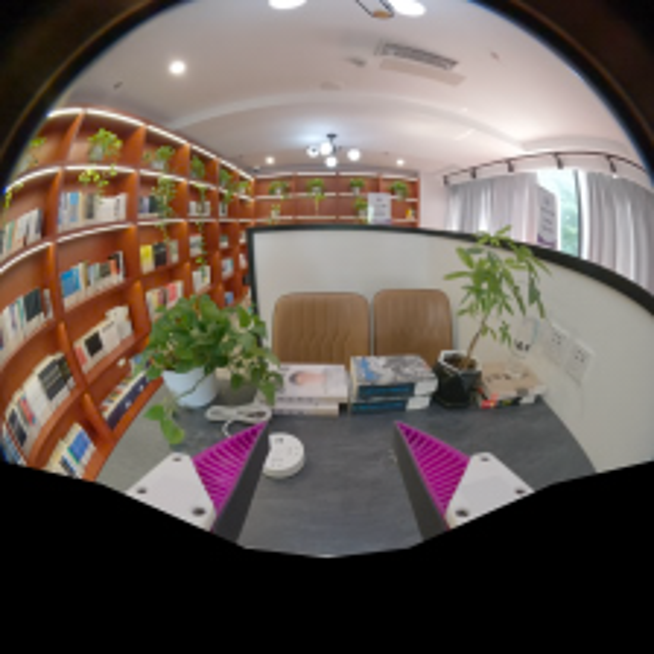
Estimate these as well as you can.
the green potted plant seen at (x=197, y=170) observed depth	214.9 cm
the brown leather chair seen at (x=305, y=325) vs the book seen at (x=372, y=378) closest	the book
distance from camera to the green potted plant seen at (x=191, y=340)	47.1 cm
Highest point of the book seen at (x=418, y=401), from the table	3.9 cm
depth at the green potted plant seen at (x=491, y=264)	52.9 cm
